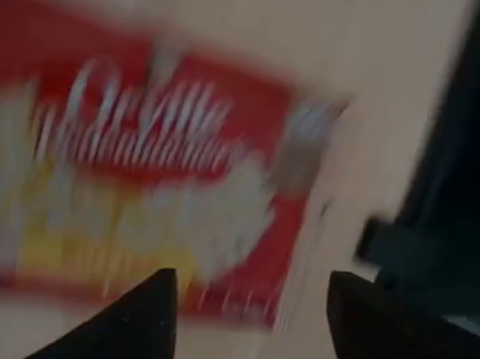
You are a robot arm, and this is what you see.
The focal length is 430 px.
[INFO] offset from gripper axis to the flat red popcorn packet seen at [76, 171]: Left: 6.2 cm, then up: 1.7 cm
